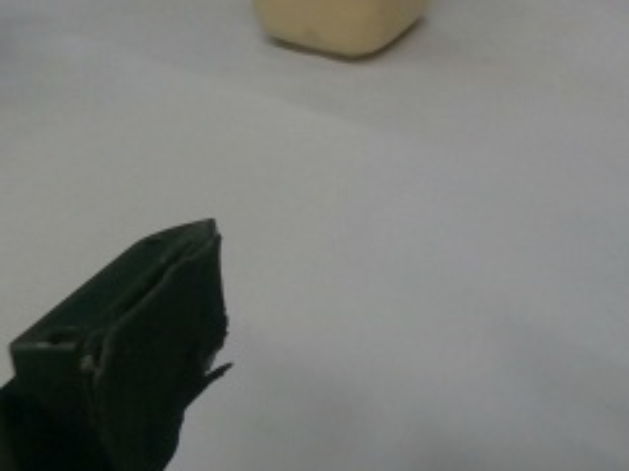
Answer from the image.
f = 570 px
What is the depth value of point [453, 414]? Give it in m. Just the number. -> 0.152
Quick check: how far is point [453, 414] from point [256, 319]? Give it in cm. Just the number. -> 6.8
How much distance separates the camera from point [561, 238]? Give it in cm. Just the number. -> 19.3
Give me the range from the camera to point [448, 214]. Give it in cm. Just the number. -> 20.9
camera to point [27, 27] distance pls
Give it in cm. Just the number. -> 37.9
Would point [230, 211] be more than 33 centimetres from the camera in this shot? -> Nope
